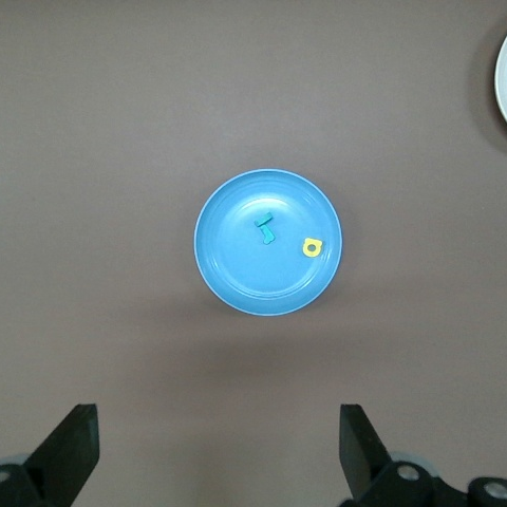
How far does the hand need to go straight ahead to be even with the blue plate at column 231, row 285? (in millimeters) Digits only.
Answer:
409
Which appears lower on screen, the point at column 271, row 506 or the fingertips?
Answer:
the point at column 271, row 506
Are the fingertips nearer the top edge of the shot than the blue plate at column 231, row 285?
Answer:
no
